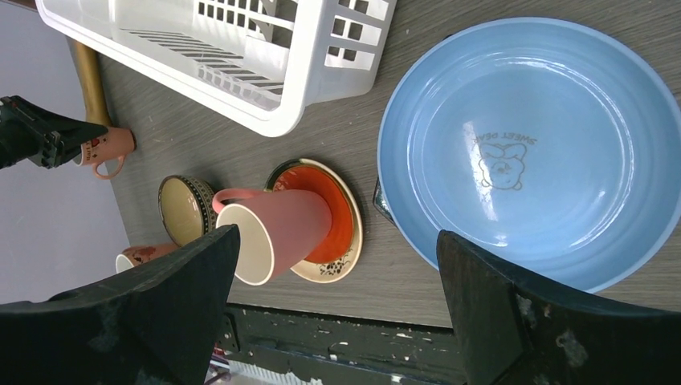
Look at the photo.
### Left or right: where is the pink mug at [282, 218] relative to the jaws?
Left.

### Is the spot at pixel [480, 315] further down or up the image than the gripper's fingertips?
Down.

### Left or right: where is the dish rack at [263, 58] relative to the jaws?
Left.

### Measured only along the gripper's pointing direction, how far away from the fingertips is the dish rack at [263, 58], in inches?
9.4 inches.

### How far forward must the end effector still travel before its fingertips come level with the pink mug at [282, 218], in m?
0.106 meters.

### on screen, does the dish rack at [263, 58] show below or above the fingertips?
Above.

